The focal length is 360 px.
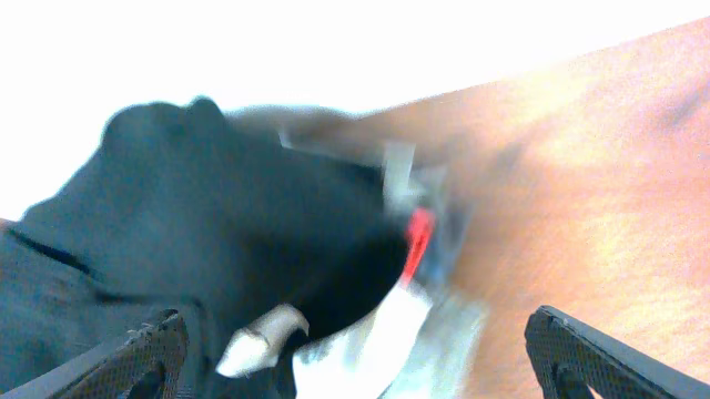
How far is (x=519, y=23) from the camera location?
0.945 ft

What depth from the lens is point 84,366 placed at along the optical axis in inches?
2.47

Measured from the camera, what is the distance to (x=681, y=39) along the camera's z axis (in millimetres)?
300

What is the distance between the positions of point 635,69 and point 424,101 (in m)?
0.18

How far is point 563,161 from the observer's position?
0.952 feet

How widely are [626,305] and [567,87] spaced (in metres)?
0.19

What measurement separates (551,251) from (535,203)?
0.04m

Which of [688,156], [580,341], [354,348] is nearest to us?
[580,341]

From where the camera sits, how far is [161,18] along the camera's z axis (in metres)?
0.26

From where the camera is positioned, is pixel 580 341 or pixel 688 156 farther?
pixel 688 156

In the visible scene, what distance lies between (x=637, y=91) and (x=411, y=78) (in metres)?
0.19

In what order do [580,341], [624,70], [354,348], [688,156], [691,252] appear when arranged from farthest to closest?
[624,70] → [688,156] → [691,252] → [354,348] → [580,341]

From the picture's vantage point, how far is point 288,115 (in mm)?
356

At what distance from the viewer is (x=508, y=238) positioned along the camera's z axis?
0.28m

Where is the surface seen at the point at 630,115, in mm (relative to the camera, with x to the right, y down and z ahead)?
(220, -68, 288)

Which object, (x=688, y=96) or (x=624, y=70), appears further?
(x=624, y=70)

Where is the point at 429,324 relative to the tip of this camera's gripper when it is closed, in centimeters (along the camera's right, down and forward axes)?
(4.4, 4.1, 11.9)

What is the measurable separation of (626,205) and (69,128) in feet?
1.59

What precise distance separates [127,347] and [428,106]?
0.33 meters

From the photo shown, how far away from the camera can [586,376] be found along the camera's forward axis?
0.07 meters

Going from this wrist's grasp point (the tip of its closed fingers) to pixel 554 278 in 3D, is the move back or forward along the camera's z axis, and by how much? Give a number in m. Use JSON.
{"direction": "forward", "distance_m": 0.161}

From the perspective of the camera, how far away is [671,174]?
260 mm

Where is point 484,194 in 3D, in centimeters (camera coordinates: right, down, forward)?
(10.5, -0.4, 29.9)

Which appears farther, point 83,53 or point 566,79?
point 566,79

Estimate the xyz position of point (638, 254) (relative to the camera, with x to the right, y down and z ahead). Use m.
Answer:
(0.194, 0.038, 0.246)

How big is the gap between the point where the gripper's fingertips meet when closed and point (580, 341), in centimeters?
5.2

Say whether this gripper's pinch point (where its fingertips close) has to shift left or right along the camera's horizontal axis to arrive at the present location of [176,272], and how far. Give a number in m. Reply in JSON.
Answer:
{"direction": "left", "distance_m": 0.094}
